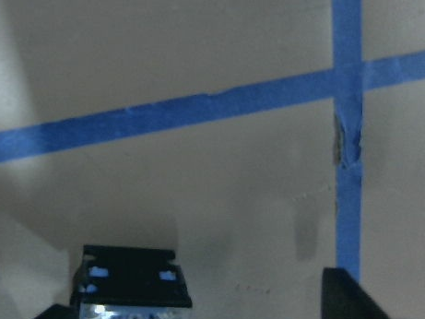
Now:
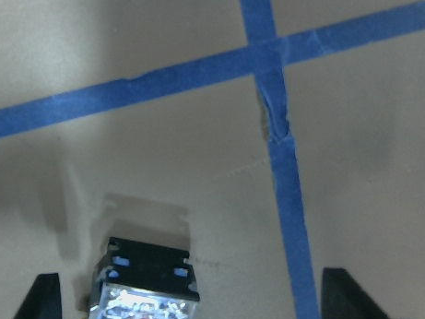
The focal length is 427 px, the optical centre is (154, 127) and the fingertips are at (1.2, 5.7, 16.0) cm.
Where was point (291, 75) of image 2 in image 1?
[370, 100]
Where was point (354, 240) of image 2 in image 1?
[401, 267]
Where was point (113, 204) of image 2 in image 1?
[176, 224]
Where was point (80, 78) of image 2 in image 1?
[159, 91]
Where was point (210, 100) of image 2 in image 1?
[288, 121]
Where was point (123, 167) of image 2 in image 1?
[190, 186]
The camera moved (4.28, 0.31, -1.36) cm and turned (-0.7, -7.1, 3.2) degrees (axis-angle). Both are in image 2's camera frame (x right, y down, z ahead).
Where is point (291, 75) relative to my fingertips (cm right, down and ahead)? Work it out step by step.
In image 1: (370, 100)
Lens distortion: small
Corrected for the turn = (370, 100) rotated by (0.7, 7.1, -3.2) degrees = (439, 78)
Disparity in x = 439 - 291 = 148 px
Pixels from centre = 439 - 154 = 285 px
Depth = (focal length * move right - pixels from centre * move ahead) / disparity = (427 * 4.28 - 285 * (-1.36)) / 148 = (1827.56 - (-387.6)) / 148 = 2215.16 / 148 = 15.0 cm
Right of the camera = (x - centre x) * depth / focal length = (291 - 154) * 15.0 / 427 = 4.8 cm
Down from the camera = (y - centre y) * depth / focal length = (75 - 127) * 15.0 / 427 = -1.8 cm
From the fingertips = (right, down, depth) - fingertips = (4.8, -1.8, 15.0) - (1.2, 5.7, 16.0) = (3.6, -7.5, -1.0) cm
Is that point where the fingertips would close? no
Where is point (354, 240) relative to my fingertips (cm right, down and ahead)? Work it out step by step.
In image 1: (401, 267)
Lens distortion: small
Corrected for the turn = (401, 267) rotated by (0.7, 7.1, -3.2) degrees = (485, 256)
Disparity in x = 485 - 354 = 131 px
Pixels from centre = 485 - 154 = 331 px
Depth = (focal length * move right - pixels from centre * move ahead) / disparity = (427 * 4.28 - 331 * (-1.36)) / 131 = (1827.56 - (-450.16)) / 131 = 2277.72 / 131 = 17.4 cm
Right of the camera = (x - centre x) * depth / focal length = (354 - 154) * 17.4 / 427 = 8.1 cm
Down from the camera = (y - centre y) * depth / focal length = (240 - 127) * 17.4 / 427 = 4.6 cm
From the fingertips = (right, down, depth) - fingertips = (8.1, 4.6, 17.4) - (1.2, 5.7, 16.0) = (6.9, -1.1, 1.4) cm
Is that point where the fingertips would close? no
